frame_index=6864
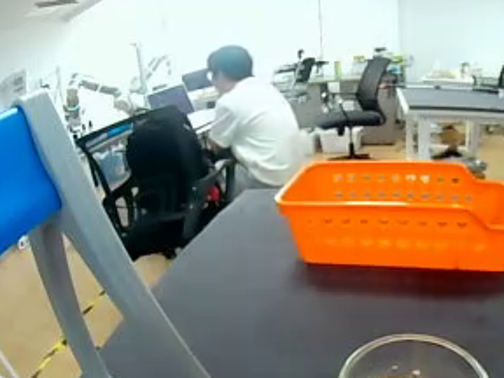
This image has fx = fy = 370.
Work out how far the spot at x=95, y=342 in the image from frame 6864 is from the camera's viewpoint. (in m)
1.68 metres.

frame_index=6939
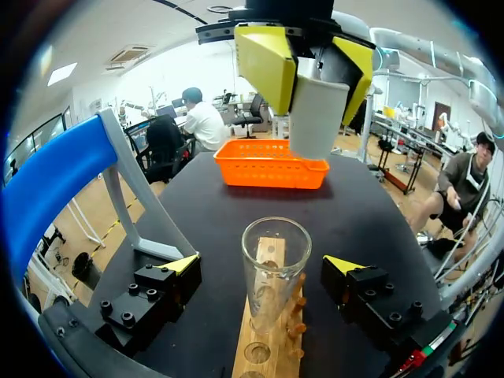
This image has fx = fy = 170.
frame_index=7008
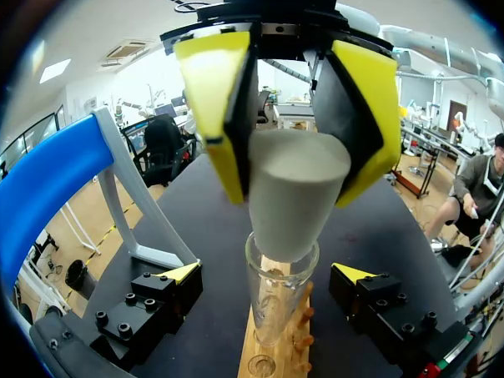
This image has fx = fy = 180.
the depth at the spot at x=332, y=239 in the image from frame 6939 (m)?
0.30 metres.

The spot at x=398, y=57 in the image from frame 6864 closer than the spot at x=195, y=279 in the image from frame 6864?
No.

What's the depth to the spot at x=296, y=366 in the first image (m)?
0.30 metres.

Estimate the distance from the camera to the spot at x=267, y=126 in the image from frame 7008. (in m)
3.68 metres.

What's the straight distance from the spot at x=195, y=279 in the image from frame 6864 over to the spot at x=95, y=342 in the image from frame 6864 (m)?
1.53 metres.

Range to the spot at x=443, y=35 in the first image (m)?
4.23 metres.

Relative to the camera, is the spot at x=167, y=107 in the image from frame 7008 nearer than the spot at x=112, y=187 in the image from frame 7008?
No.

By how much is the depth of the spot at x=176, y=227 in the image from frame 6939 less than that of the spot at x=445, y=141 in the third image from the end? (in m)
3.18 metres.

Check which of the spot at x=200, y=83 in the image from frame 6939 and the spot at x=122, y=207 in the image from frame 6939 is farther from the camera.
The spot at x=200, y=83 in the image from frame 6939.

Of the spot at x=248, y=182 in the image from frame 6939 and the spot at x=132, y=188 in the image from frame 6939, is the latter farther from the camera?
No.

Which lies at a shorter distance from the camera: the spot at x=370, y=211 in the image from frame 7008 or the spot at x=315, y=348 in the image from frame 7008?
The spot at x=315, y=348 in the image from frame 7008.

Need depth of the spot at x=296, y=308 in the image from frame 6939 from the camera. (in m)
0.16 metres.

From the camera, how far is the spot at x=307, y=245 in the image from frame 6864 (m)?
0.44 metres.

